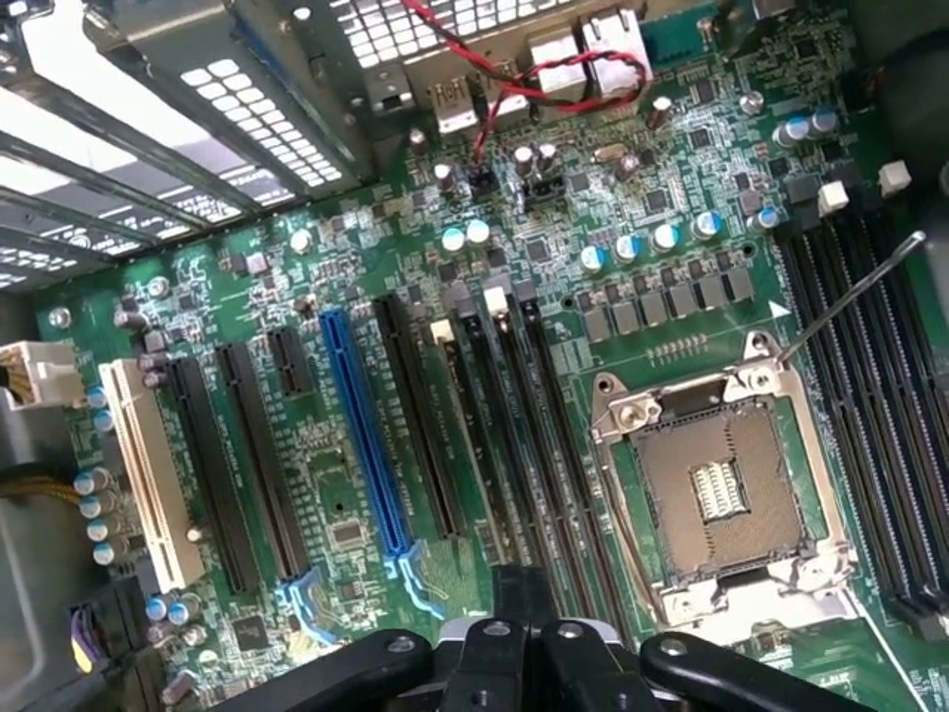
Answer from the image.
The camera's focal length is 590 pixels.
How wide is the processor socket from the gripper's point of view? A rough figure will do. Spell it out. Eight centimetres
